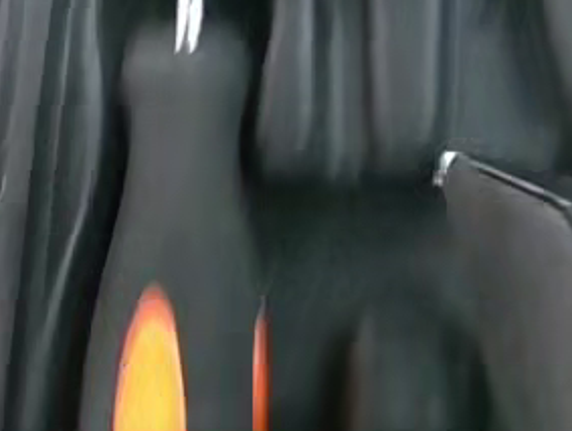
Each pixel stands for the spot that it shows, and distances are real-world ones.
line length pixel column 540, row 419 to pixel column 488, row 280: 19 millimetres
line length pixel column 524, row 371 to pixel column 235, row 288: 34 millimetres
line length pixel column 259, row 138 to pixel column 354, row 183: 14 millimetres
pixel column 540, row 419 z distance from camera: 87 millimetres
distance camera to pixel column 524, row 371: 92 millimetres
